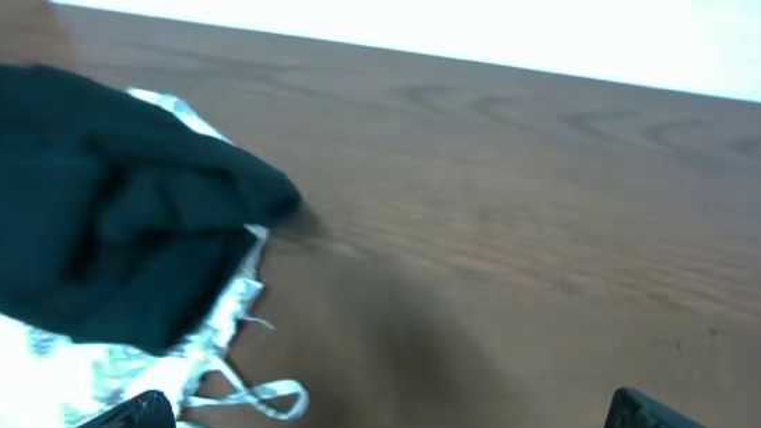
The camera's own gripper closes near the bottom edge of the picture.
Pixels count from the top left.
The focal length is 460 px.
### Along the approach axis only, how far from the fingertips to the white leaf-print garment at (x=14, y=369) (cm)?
Approx. 12.7 centimeters.

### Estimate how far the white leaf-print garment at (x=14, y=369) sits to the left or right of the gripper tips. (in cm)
Best guess: 20.7 centimeters to the left.

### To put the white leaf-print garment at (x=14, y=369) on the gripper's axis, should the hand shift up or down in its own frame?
It's down in the gripper's frame.

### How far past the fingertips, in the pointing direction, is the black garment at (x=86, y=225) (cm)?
Estimated 14.7 centimeters.

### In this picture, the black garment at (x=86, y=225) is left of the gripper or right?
Left, as far as I can tell.

